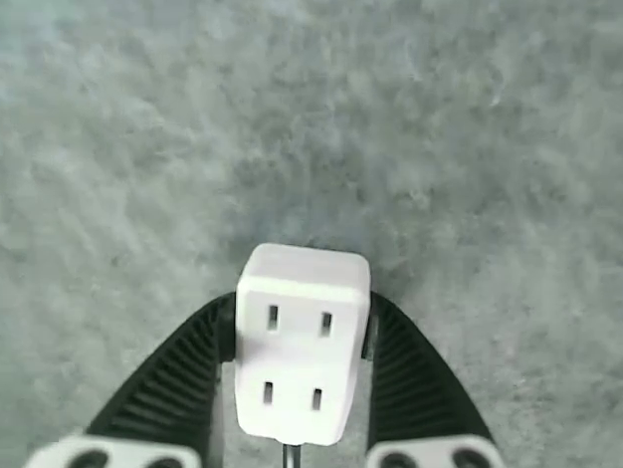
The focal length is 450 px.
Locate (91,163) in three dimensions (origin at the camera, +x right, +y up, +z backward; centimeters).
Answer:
(-5.1, 1.6, -10.7)

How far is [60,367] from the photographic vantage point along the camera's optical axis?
0.454 ft

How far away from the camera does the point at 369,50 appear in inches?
3.71

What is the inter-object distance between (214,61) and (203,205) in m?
0.034

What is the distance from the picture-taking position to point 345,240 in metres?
0.116

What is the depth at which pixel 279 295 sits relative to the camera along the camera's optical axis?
0.103m

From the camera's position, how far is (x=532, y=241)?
0.380ft

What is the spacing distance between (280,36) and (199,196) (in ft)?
0.136

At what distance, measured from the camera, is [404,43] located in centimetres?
9.4

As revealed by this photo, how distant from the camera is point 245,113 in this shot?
101 mm

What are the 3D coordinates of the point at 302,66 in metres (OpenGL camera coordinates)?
(-0.002, 0.036, -0.096)

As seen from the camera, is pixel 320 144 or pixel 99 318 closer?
pixel 320 144

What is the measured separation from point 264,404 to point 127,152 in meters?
0.071

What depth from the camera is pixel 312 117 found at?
3.97 inches

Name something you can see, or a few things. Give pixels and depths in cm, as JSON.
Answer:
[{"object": "white outlet block", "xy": [300, 345], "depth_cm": 10.8}]

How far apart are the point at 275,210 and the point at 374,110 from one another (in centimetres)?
3.4
